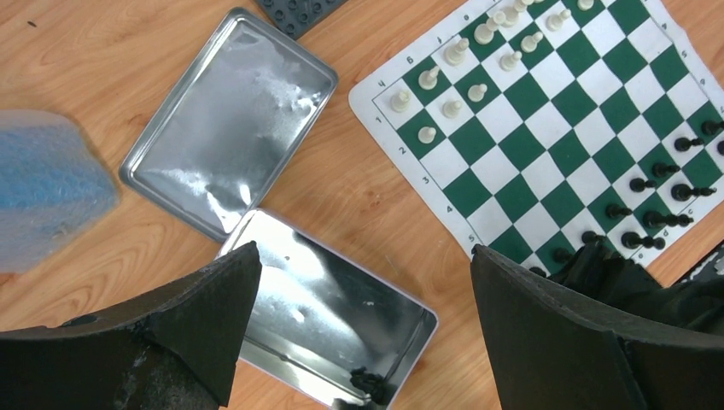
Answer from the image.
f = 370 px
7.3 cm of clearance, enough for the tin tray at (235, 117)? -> Nope.
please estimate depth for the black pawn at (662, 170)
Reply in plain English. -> The range from the camera to the black pawn at (662, 170) is 38.4 cm.
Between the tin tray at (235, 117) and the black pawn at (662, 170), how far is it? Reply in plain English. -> In the real scene, the black pawn at (662, 170) and the tin tray at (235, 117) are separated by 43.8 cm, point to point.
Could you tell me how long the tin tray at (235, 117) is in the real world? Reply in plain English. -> From one end to the other, the tin tray at (235, 117) is roughly 19.5 cm.
